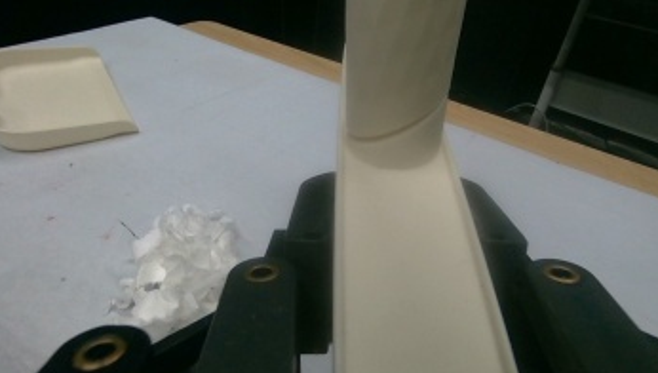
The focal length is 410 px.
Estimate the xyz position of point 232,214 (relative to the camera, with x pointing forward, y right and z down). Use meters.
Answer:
(0.291, -0.066, 0.019)

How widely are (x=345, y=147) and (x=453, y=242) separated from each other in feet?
0.122

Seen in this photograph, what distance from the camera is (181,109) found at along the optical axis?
1.340 ft

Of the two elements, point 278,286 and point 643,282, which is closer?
point 278,286

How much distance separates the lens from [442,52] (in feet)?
0.272

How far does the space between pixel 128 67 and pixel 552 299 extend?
0.519 m

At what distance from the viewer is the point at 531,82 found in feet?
5.091

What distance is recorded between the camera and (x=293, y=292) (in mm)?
67

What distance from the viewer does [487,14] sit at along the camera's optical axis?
1565 millimetres

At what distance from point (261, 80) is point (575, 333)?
45.6cm

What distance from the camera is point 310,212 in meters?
0.091

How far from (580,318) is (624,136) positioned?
1.745m

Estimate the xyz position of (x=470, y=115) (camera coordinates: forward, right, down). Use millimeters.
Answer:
(478, 167, -84)

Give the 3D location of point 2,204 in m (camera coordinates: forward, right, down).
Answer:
(0.286, -0.216, 0.012)

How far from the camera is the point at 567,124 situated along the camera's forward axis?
1.533m

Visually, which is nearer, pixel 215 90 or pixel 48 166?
pixel 48 166

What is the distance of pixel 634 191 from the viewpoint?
13.46 inches

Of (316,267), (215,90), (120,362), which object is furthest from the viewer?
(215,90)

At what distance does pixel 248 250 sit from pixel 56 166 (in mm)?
176

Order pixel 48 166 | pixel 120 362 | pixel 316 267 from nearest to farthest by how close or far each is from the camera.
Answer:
pixel 120 362
pixel 316 267
pixel 48 166

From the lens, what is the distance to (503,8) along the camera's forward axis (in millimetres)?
1513

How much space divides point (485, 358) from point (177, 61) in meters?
0.516

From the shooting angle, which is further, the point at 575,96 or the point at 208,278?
the point at 575,96
